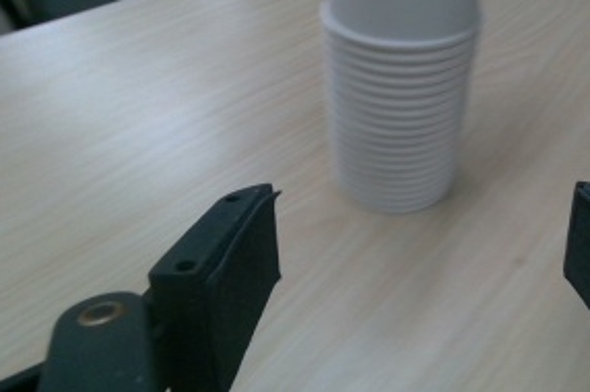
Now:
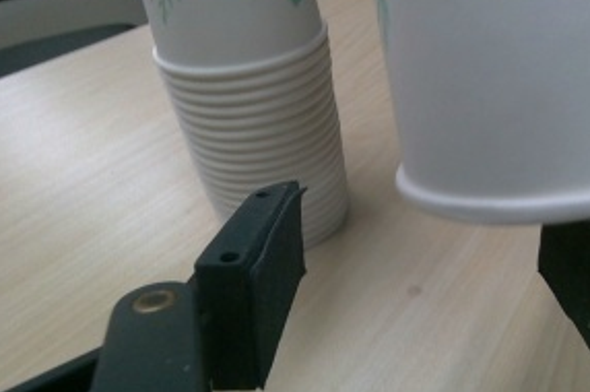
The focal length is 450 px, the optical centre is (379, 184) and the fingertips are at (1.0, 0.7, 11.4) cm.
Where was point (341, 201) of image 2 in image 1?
[451, 170]
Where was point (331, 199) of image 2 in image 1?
[447, 168]
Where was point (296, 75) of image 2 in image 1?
[453, 56]
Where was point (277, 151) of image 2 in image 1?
[418, 121]
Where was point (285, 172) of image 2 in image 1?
[419, 141]
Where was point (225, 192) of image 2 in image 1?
[353, 151]
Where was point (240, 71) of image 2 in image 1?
[408, 46]
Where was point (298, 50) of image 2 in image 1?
[461, 34]
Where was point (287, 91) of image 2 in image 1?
[442, 70]
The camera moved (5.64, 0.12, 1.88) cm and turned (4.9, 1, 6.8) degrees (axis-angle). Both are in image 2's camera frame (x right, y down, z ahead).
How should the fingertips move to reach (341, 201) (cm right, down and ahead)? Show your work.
Match in image 1: (451, 170)
Lens distortion: small
Without the rotation = (451, 170) rotated by (-4.9, -1, -6.8) degrees = (443, 200)
Disparity in x = 443 - 341 = 102 px
Pixels from centre = 443 - 379 = 64 px
Depth = (focal length * move right - pixels from centre * move ahead) / disparity = (450 * 5.64 - 64 * 1.88) / 102 = (2538 - 120.32) / 102 = 2417.68 / 102 = 23.7 cm
Right of the camera = (x - centre x) * depth / focal length = (341 - 379) * 23.7 / 450 = -2.0 cm
Down from the camera = (y - centre y) * depth / focal length = (201 - 184) * 23.7 / 450 = 0.9 cm
From the fingertips = (right, down, depth) - fingertips = (-2.0, 0.9, 23.7) - (1.0, 0.7, 11.4) = (-3.0, 0.2, 12.3) cm
Is that point where the fingertips would close? no
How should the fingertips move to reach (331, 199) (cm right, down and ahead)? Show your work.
Match in image 1: (447, 168)
Lens distortion: small
Without the rotation = (447, 168) rotated by (-4.9, -1, -6.8) degrees = (439, 199)
Disparity in x = 439 - 331 = 108 px
Pixels from centre = 439 - 379 = 60 px
Depth = (focal length * move right - pixels from centre * move ahead) / disparity = (450 * 5.64 - 60 * 1.88) / 108 = (2538 - 112.8) / 108 = 2425.2 / 108 = 22.5 cm
Right of the camera = (x - centre x) * depth / focal length = (331 - 379) * 22.5 / 450 = -2.4 cm
Down from the camera = (y - centre y) * depth / focal length = (199 - 184) * 22.5 / 450 = 0.8 cm
From the fingertips = (right, down, depth) - fingertips = (-2.4, 0.8, 22.5) - (1.0, 0.7, 11.4) = (-3.4, 0.1, 11.1) cm
Is that point where the fingertips would close? no
